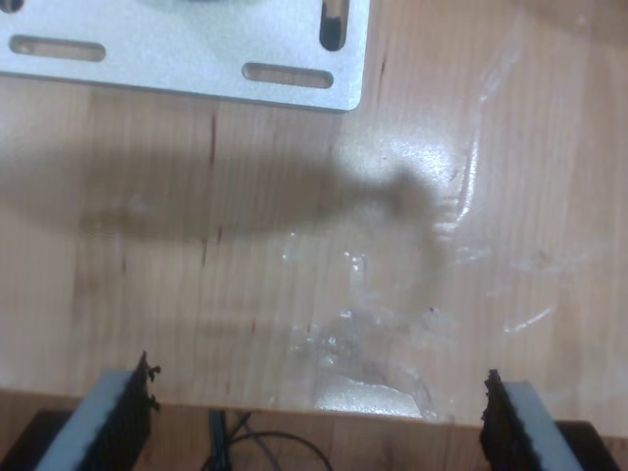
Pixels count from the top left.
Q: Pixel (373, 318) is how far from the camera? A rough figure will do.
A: 22 cm
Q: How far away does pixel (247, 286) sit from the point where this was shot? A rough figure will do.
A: 22 cm
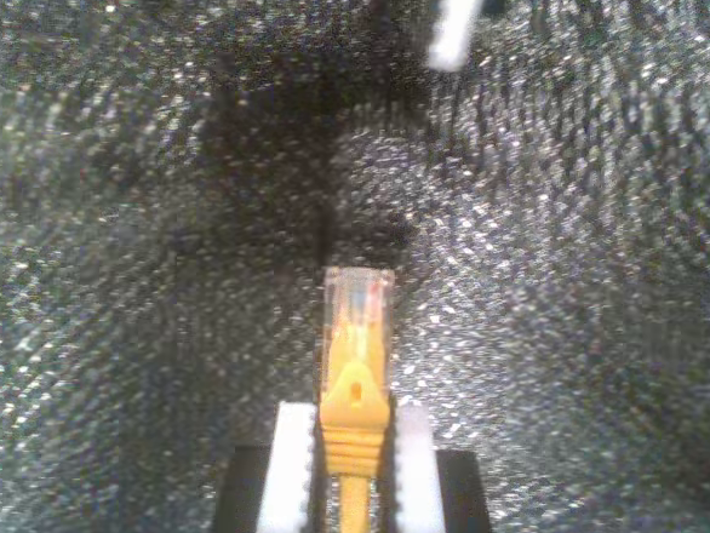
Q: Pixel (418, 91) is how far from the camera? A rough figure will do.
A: 36 cm
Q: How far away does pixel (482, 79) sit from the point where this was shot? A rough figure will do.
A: 36 cm
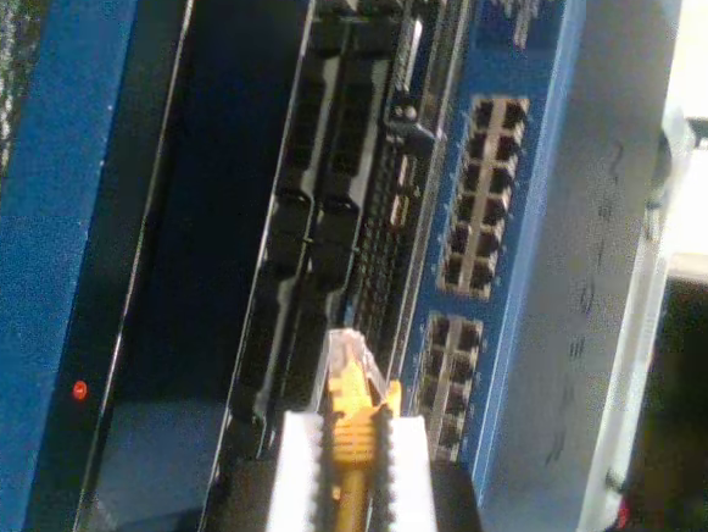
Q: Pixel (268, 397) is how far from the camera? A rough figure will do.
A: 36 cm
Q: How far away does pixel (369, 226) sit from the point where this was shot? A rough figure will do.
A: 34 cm
